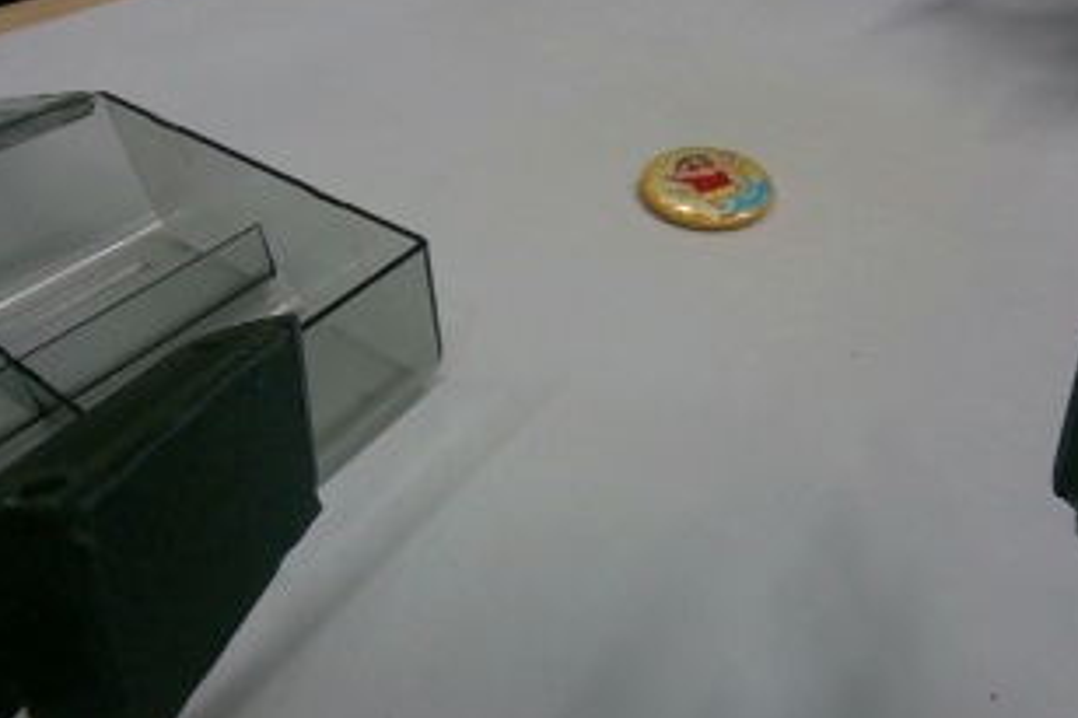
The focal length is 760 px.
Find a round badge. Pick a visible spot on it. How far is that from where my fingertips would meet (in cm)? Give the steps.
Where the fingertips would meet: at (677, 366), depth: about 11.4 cm
Round badge: at (701, 183), depth: about 25.1 cm
Forward = object depth - fingertip depth = 25.1 - 11.4 = 13.7 cm
Right of the fingertips: about 2.0 cm
Down from the fingertips: about -5.1 cm
Distance = sqrt(forward^2 + right^2 + down^2) = sqrt(13.7^2 + 2.0^2 + (-5.1)^2) = 14.8 cm
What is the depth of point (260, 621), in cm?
14.5
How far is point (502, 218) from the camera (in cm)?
24.5
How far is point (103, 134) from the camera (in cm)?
20.9
